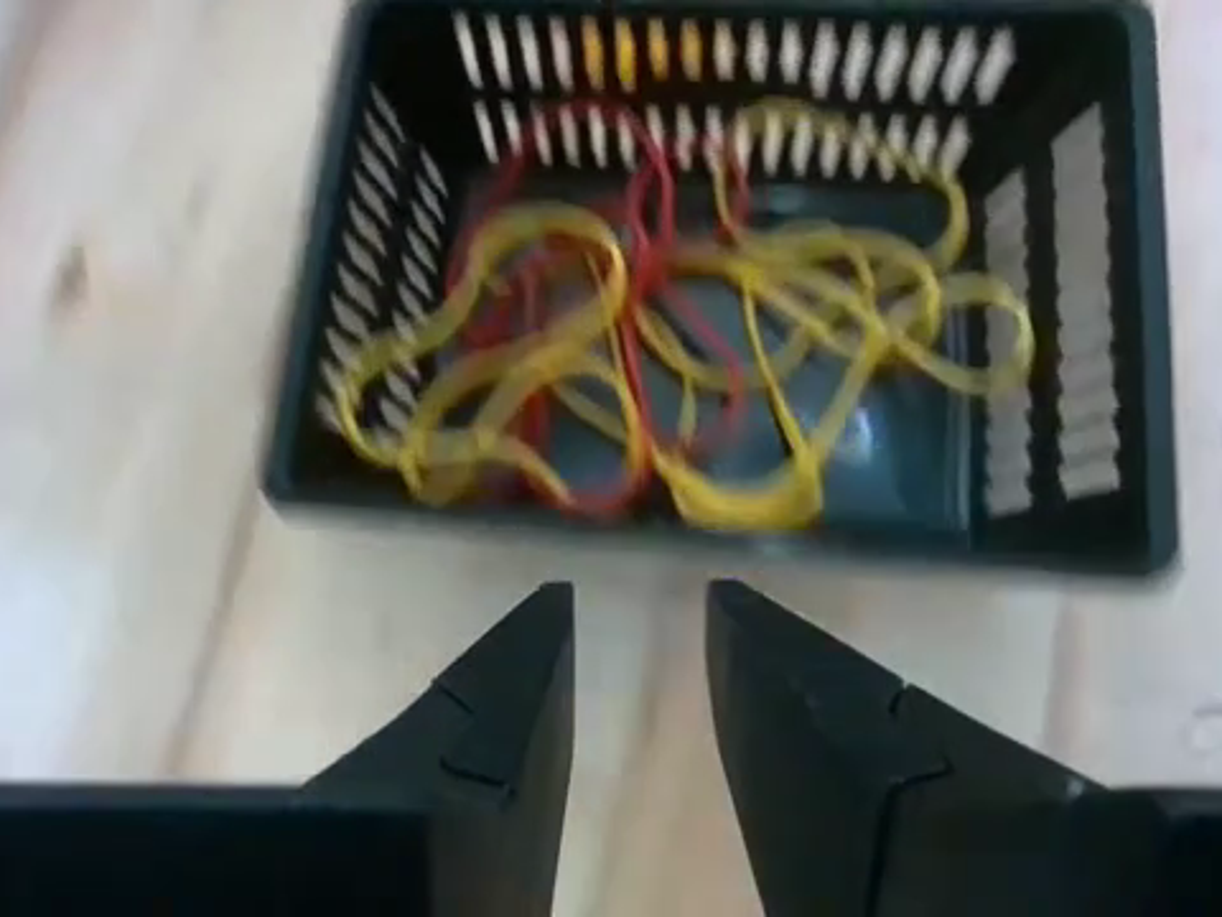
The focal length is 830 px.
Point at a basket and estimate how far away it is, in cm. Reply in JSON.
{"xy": [1022, 480], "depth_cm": 16.8}
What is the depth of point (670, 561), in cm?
19.2
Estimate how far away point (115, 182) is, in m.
0.228
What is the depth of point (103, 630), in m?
0.201
